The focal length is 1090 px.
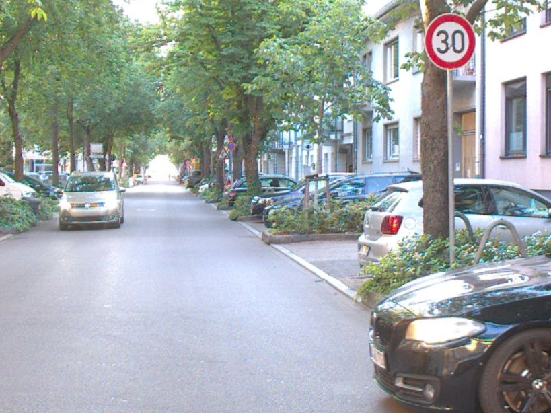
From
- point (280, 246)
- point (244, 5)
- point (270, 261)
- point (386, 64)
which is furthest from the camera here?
point (386, 64)

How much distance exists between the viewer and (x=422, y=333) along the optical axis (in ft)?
22.5

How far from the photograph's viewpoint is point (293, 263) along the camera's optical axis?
1978cm

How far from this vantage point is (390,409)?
288 inches

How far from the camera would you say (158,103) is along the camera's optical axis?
77889 millimetres

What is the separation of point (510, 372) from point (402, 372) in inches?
25.8

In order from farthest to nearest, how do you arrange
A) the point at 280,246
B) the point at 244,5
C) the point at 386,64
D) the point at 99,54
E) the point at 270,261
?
the point at 386,64 → the point at 99,54 → the point at 244,5 → the point at 280,246 → the point at 270,261

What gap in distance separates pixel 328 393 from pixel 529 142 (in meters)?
20.6

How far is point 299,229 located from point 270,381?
18.2m

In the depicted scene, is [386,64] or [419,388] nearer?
[419,388]

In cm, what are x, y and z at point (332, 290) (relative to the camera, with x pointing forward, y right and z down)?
(1511, 79, 111)

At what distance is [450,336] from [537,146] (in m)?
20.7

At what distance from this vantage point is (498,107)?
29.6 meters

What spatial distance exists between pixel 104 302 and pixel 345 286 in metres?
3.68

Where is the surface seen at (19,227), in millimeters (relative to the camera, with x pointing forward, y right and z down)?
(30563, -7148, 560)

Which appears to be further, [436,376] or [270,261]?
[270,261]

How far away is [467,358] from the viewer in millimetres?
6411

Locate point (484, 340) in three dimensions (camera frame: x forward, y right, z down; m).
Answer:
(6.42, 1.24, 0.75)

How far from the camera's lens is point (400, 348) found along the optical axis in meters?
6.83

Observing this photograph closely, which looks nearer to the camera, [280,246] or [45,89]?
[280,246]

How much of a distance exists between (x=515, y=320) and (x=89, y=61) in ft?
121

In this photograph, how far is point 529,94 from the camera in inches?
1065

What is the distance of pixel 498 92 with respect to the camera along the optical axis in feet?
96.9
